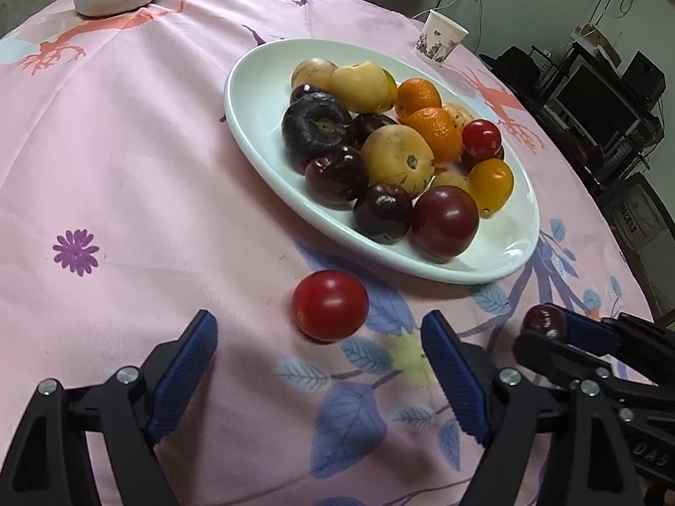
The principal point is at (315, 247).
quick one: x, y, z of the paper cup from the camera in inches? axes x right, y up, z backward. (7.5, 11.9, -15.2)
